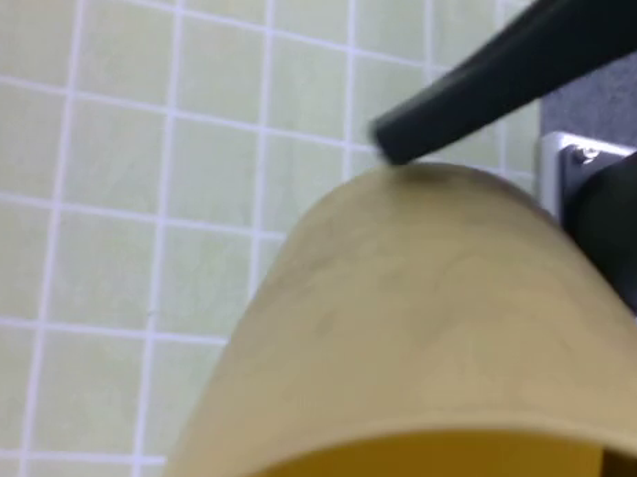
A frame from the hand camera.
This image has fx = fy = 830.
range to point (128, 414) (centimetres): 33.1
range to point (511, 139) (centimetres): 42.8
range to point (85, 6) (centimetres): 37.6
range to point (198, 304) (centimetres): 35.2
